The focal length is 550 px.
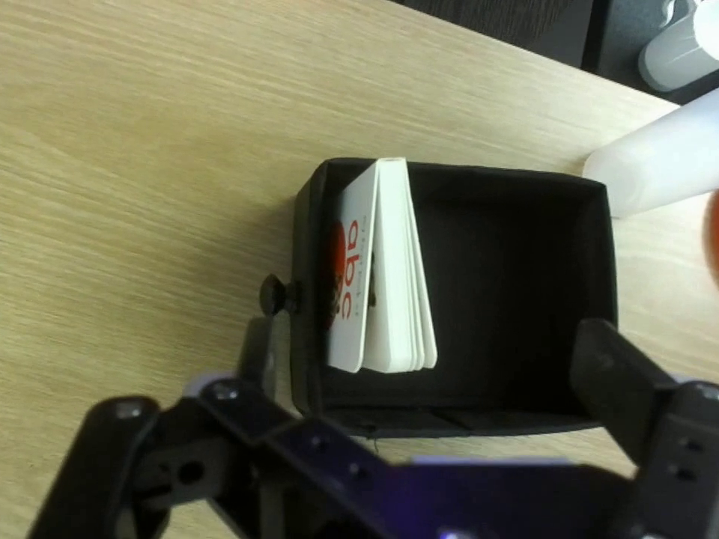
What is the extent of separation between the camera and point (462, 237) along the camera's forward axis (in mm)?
357

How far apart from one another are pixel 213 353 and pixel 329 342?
8.8 centimetres

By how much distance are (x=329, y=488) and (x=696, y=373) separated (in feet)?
1.329

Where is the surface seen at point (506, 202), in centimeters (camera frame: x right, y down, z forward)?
(9.2, -4.2, 35.2)

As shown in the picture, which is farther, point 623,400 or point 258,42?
point 258,42

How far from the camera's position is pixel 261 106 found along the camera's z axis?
0.341 m

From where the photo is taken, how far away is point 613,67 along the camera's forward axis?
68.5cm

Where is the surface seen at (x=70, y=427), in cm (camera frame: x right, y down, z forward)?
(-15.9, 8.7, 29.3)

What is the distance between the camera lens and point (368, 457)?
0.089m

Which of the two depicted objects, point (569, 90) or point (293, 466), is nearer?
point (293, 466)

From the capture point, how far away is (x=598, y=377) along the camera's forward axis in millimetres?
151

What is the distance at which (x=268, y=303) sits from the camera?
28.8 cm

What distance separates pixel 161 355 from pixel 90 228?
0.083 m

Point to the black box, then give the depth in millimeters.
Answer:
[505,284], 361 millimeters

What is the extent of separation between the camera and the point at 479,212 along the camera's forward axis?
361mm

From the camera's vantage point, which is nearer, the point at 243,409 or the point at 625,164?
the point at 243,409

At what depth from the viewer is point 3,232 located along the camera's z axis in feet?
0.966

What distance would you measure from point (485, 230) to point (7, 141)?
29.1cm
